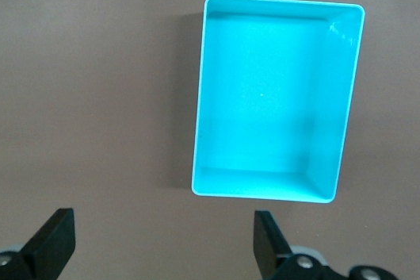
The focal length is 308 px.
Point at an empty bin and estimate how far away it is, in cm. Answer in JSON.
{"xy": [326, 105], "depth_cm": 54.0}
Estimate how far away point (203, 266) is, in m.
0.644
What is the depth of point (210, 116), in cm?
58.9
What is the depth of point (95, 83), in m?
0.578
